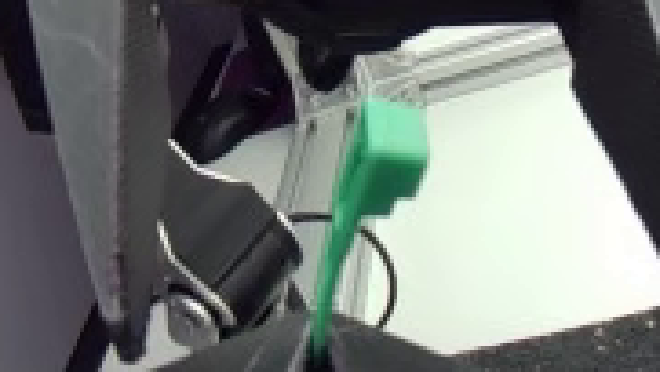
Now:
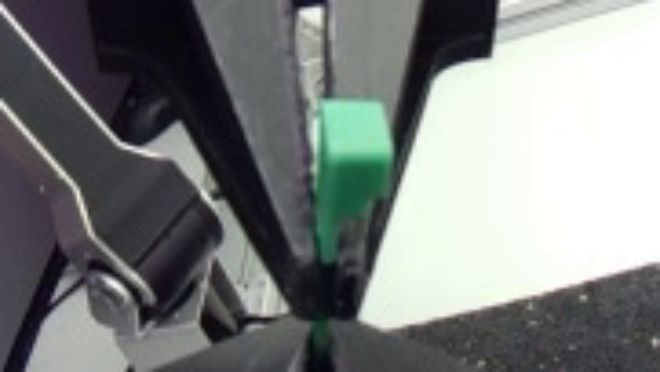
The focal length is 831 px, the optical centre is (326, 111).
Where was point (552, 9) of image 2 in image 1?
hidden
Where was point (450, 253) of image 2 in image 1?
[526, 279]
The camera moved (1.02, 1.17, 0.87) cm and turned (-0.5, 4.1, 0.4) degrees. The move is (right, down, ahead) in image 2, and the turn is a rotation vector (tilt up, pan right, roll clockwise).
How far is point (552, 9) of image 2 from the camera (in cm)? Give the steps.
Match in image 1: hidden, so can't triangulate
Depth ~ 77.1 cm
